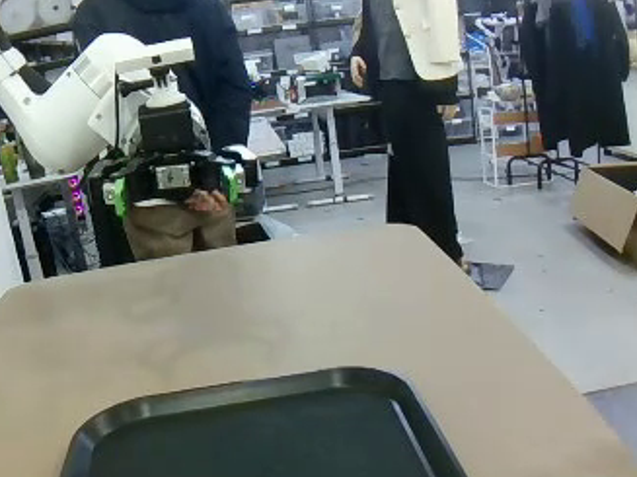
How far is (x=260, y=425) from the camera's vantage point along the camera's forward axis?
51.6 cm

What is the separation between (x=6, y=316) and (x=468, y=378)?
569 millimetres

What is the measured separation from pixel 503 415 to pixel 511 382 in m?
0.051

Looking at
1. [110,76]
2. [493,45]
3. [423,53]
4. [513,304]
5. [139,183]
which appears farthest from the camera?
[493,45]

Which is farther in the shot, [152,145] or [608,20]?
[608,20]

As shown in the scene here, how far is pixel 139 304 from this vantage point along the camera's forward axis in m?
0.798

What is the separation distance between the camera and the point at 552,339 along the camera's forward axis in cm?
259.7

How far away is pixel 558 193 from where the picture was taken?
4683 millimetres

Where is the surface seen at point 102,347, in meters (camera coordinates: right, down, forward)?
(-0.222, 0.111, 0.691)

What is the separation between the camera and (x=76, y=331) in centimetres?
73.7

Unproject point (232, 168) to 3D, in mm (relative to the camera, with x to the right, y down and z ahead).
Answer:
(-76, -64, 628)

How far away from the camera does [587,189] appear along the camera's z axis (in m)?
3.679

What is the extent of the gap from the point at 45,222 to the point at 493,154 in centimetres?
311.5

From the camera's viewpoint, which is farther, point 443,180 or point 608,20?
point 608,20

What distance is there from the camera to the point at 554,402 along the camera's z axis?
1.664 feet

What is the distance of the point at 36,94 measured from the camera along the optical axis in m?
0.738

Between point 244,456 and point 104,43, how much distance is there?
46.0 cm

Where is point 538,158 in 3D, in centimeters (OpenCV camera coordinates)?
(160.1, -59.8, 492.1)

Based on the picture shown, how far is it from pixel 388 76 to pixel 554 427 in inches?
96.98

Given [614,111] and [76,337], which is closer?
[76,337]

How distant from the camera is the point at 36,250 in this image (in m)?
3.069

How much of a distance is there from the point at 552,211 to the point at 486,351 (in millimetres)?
3901

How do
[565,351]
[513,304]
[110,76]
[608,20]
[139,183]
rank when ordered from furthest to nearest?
1. [608,20]
2. [513,304]
3. [565,351]
4. [110,76]
5. [139,183]
